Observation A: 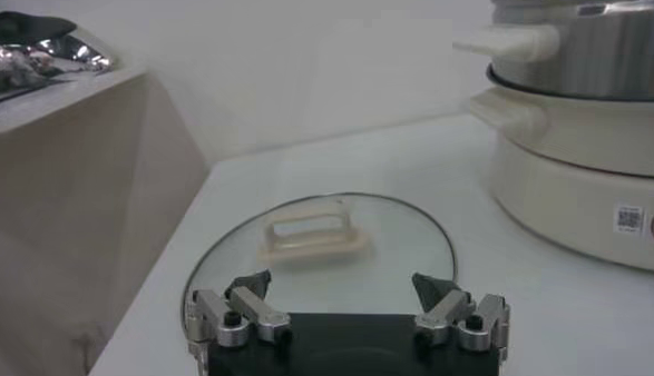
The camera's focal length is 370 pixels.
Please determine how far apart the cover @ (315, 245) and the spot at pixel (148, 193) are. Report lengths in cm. 54.7 cm.
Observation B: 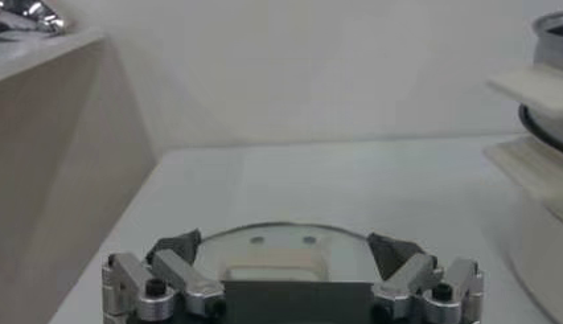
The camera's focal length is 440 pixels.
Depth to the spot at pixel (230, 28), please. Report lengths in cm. 63.4 cm.
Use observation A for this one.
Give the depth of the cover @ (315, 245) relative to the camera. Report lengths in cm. 36.3 cm.
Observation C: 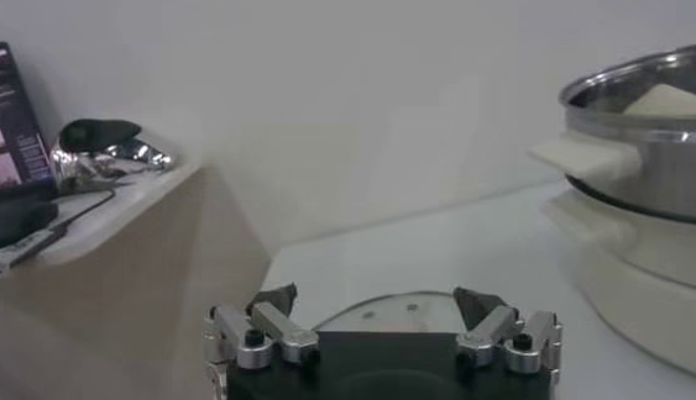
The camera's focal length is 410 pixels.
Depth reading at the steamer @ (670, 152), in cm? 25.5 cm.
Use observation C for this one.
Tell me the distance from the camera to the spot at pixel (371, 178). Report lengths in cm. 71.6 cm.
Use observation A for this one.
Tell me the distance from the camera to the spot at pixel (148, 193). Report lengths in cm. 76.9 cm.
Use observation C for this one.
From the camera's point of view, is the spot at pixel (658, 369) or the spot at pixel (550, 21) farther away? The spot at pixel (550, 21).
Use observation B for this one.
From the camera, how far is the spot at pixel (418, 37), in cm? 62.5 cm.
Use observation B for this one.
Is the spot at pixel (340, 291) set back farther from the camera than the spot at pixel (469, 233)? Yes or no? No.
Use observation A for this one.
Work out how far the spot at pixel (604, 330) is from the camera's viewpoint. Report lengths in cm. 26.2 cm.
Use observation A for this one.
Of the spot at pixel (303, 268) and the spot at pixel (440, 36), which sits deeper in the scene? The spot at pixel (440, 36).
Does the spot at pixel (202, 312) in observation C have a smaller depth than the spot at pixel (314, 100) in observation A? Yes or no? No.
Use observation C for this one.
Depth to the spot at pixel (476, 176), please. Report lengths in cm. 70.2 cm.
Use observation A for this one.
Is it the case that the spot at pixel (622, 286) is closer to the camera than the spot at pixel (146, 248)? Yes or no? Yes.
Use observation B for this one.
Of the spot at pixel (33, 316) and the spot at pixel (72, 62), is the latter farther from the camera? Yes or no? No.
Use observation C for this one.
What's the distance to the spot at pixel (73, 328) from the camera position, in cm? 87.2 cm.
